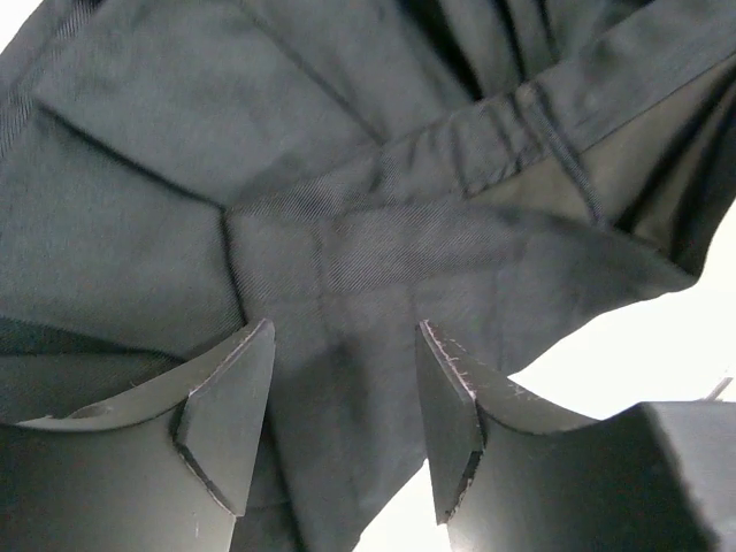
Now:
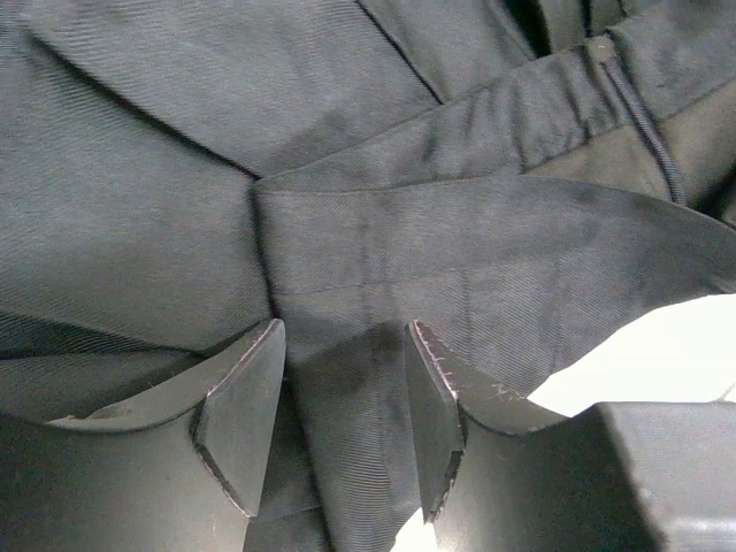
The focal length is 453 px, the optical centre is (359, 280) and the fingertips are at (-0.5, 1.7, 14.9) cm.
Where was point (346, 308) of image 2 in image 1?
[306, 317]
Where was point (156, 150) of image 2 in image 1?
[138, 190]
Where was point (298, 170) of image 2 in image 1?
[260, 200]
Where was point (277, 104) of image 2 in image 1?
[239, 149]
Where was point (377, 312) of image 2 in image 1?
[333, 320]
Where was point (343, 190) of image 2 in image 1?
[300, 216]
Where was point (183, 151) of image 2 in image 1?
[160, 191]
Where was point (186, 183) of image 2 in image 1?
[163, 216]
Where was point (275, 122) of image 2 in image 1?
[237, 164]
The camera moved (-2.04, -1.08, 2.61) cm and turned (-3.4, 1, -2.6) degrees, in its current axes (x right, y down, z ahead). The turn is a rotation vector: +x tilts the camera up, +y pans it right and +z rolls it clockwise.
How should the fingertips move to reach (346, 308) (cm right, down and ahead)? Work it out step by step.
Same point in image 1: (306, 317)
Lens distortion: small
With the camera's turn undone = (306, 317) rotated by (3.4, -1, 2.6) degrees = (297, 287)
Parallax in x = 297 - 346 = -49 px
Pixels from centre = 297 - 359 = -62 px
Depth = (focal length * move right - pixels from centre * move ahead) / parallax = (453 * (-2.04) - (-62) * 2.61) / (-49) = (-924.12 - (-161.82)) / (-49) = -762.3 / (-49) = 15.6 cm
Right of the camera = (x - centre x) * depth / focal length = (346 - 359) * 15.6 / 453 = -0.4 cm
Down from the camera = (y - centre y) * depth / focal length = (308 - 280) * 15.6 / 453 = 1.0 cm
Offset = (right, down, depth) - fingertips = (-0.4, 1.0, 15.6) - (-0.5, 1.7, 14.9) = (0.1, -0.7, 0.7) cm
Between the fingers? maybe
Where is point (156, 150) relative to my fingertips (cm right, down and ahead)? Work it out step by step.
Same point in image 1: (138, 190)
Lens distortion: small
With the camera's turn undone = (138, 190) rotated by (3.4, -1, 2.6) degrees = (130, 150)
Parallax in x = 130 - 156 = -26 px
Pixels from centre = 130 - 359 = -229 px
Depth = (focal length * move right - pixels from centre * move ahead) / parallax = (453 * (-2.04) - (-229) * 2.61) / (-26) = (-924.12 - (-597.69)) / (-26) = -326.43 / (-26) = 12.6 cm
Right of the camera = (x - centre x) * depth / focal length = (156 - 359) * 12.6 / 453 = -5.6 cm
Down from the camera = (y - centre y) * depth / focal length = (150 - 280) * 12.6 / 453 = -3.6 cm
Offset = (right, down, depth) - fingertips = (-5.6, -3.6, 12.6) - (-0.5, 1.7, 14.9) = (-5.1, -5.3, -2.3) cm
Between the fingers? no
